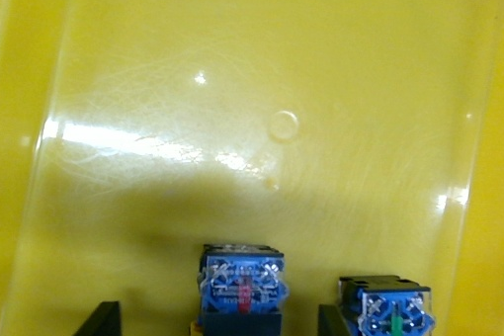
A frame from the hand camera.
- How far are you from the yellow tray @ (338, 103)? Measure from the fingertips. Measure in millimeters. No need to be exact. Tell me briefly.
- Looks like 117 millimeters.
